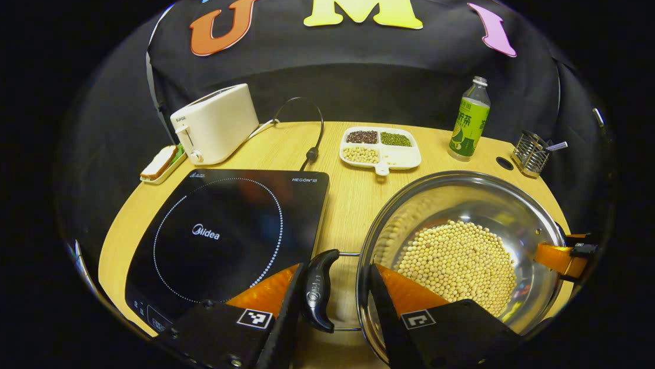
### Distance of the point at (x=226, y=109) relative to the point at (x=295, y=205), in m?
0.319 m.

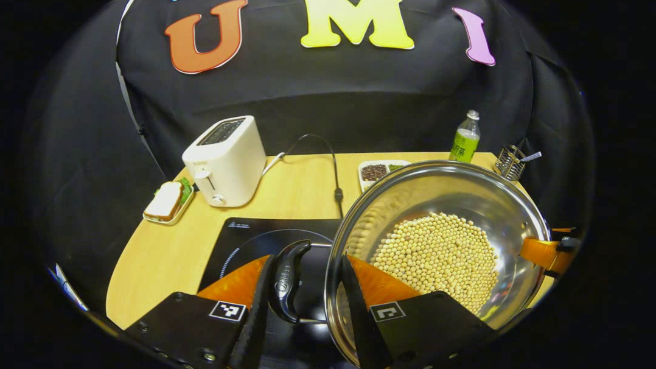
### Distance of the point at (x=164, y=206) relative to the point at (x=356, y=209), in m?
0.448 m.

